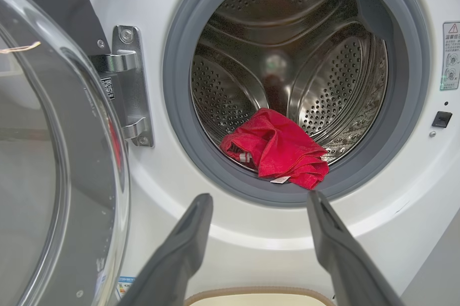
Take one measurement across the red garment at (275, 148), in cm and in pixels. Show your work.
Actual size ≈ 17.8 cm
Edges: (241, 125), (322, 180)
Size in the image = √((322 − 241)² + (180 − 125)²) = 98 px
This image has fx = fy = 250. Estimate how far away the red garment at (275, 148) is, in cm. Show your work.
Depth = focal length × actual size ÷ size in the image = 250 × 17.8 ÷ 98 = 45.4 cm
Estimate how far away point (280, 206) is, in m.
0.39
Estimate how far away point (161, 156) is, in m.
0.33
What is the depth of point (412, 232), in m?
0.41
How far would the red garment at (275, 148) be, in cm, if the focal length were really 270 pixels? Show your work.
Depth = focal length × actual size ÷ size in the image = 270 × 17.8 ÷ 98 = 49.0 cm
